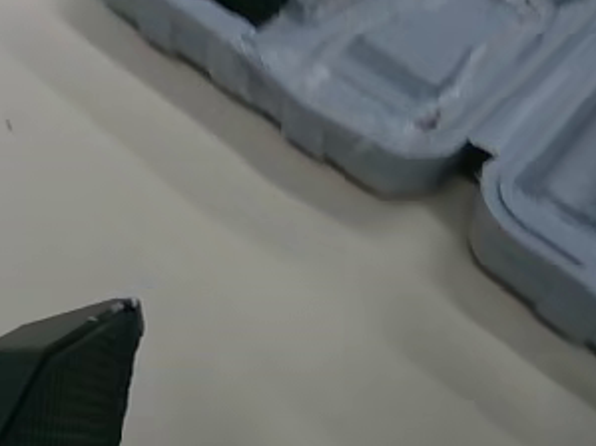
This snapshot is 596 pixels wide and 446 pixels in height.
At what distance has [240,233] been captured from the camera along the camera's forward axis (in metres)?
0.177

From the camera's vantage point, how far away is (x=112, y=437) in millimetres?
94

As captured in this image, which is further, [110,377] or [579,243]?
[579,243]

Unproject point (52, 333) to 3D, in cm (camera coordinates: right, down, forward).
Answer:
(-2.6, 1.2, 8.3)

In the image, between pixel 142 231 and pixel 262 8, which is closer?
pixel 142 231

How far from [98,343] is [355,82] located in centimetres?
13.4

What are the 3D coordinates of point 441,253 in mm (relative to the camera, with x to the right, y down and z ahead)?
(33, 7, 182)

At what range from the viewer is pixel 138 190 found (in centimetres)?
18.1

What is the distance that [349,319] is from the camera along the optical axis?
0.167 metres

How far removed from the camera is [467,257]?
0.598ft

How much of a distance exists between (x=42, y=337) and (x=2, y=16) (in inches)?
6.02

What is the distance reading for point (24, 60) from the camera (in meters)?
0.201

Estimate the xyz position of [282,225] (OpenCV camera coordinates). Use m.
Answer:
(-0.004, 0.001, 0.180)

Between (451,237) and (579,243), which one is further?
(451,237)

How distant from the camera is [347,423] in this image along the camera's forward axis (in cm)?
15.2

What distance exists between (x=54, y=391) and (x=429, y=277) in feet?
0.379

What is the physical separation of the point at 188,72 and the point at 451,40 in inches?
2.97

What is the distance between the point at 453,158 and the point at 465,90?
3.6 cm

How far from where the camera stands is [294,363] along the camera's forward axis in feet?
0.521

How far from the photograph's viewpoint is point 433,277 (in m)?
0.177

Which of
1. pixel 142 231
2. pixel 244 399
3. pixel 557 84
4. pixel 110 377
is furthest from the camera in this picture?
pixel 557 84

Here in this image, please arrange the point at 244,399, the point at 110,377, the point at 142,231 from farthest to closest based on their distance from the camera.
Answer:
the point at 142,231 > the point at 244,399 > the point at 110,377

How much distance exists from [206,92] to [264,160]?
26mm
